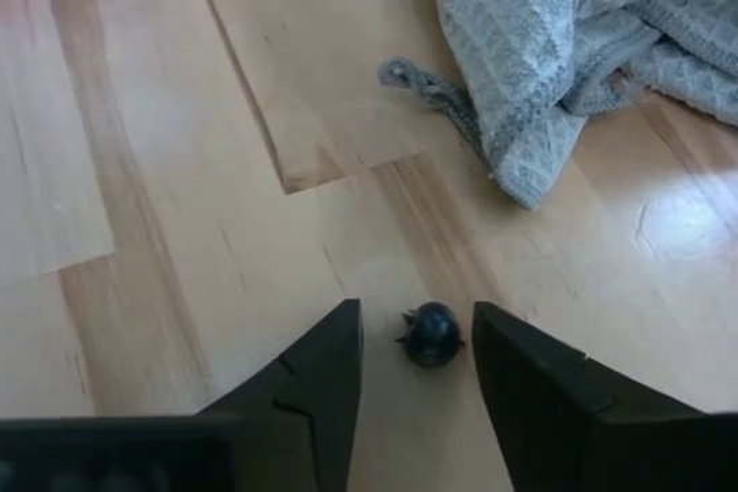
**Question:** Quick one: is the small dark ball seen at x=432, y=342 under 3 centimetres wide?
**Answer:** yes

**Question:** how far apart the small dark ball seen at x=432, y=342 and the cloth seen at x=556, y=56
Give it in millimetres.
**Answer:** Best guess: 71 millimetres.

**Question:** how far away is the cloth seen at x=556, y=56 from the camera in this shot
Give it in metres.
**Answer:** Close to 0.097 metres.

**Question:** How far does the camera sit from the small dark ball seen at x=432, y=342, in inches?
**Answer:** It's 4.3 inches away.

